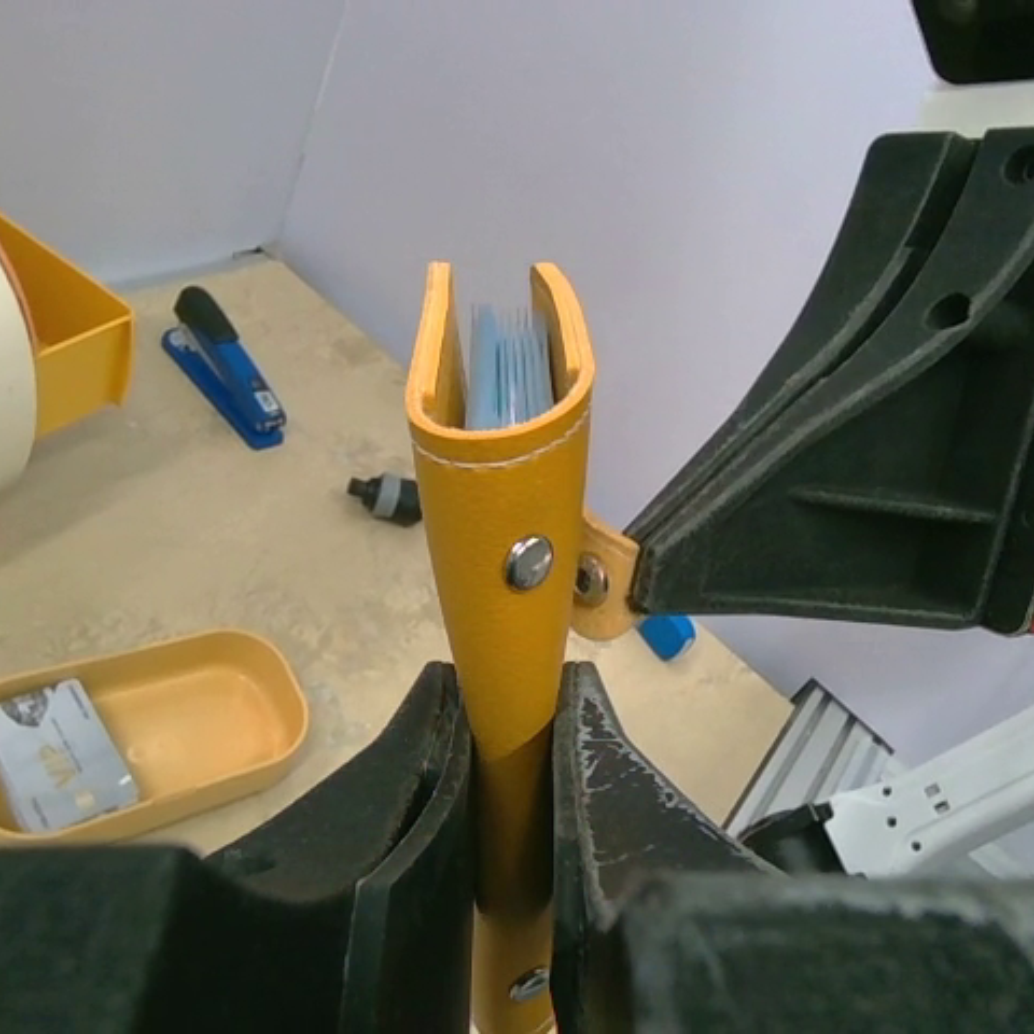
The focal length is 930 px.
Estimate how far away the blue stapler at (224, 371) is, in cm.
80.4
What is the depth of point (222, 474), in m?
0.75
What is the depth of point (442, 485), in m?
0.09
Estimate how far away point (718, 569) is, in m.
0.17
